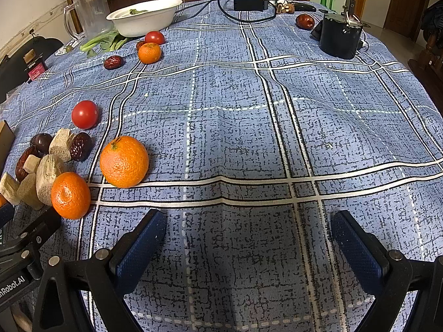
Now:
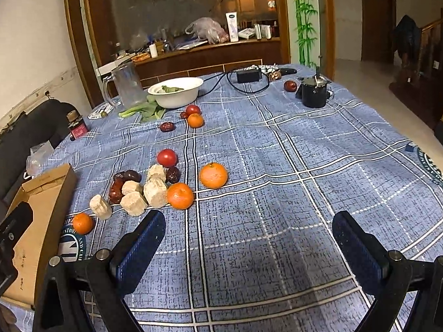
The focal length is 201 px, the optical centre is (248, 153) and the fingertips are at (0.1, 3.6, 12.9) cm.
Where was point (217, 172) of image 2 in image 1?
[120, 162]
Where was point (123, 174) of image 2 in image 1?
[35, 139]
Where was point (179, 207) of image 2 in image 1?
[64, 215]
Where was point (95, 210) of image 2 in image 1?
[3, 194]
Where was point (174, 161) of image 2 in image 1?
[92, 120]
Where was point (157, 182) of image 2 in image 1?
[46, 167]
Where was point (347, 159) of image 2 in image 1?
[391, 173]
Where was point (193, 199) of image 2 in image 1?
[90, 201]
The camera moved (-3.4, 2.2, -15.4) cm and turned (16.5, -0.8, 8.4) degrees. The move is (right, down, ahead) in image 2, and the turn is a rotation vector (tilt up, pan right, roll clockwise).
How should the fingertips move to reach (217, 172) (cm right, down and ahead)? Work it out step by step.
Match in image 1: (120, 162)
Lens distortion: too large to triangulate
Depth: about 25.5 cm
Right of the camera = (x - centre x) * depth / focal length = (217 - 248) * 25.5 / 201 = -3.9 cm
Down from the camera = (y - centre y) * depth / focal length = (172 - 153) * 25.5 / 201 = 2.4 cm
Offset = (right, down, depth) - fingertips = (-3.9, 2.4, 25.5) - (0.1, 3.6, 12.9) = (-4.0, -1.2, 12.6) cm
Between the fingers? no
